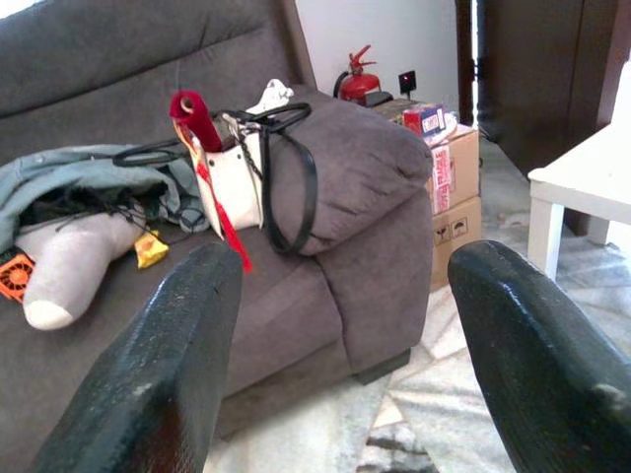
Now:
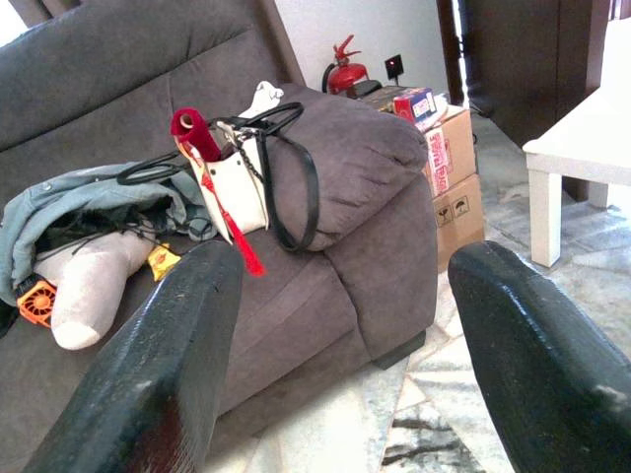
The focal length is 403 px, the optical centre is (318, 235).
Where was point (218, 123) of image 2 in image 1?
[223, 115]
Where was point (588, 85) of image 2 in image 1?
[598, 121]
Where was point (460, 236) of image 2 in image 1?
hidden
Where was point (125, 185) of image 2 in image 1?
[120, 167]
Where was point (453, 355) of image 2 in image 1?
[436, 377]
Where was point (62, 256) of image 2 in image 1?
[45, 232]
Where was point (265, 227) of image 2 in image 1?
[259, 225]
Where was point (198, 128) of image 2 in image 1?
[199, 114]
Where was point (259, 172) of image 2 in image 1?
[259, 169]
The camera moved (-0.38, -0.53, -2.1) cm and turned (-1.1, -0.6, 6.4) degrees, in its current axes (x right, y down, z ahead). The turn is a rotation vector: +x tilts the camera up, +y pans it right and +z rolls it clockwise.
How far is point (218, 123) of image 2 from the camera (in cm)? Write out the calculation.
In image 1: (223, 115)
Lens distortion: small
With the camera's turn undone = (223, 115) rotated by (1.1, 0.6, -6.4) degrees = (214, 118)
Shift in y = 118 - 123 = -5 px, too small to triangulate
Depth by eye ≈ 91.9 cm
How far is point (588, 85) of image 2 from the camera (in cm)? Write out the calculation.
In image 1: (598, 121)
Lens distortion: small
With the camera's turn undone = (598, 121) rotated by (1.1, 0.6, -6.4) degrees = (591, 81)
Shift in y = 81 - 85 = -4 px, too small to triangulate
Depth by eye ≈ 100.5 cm
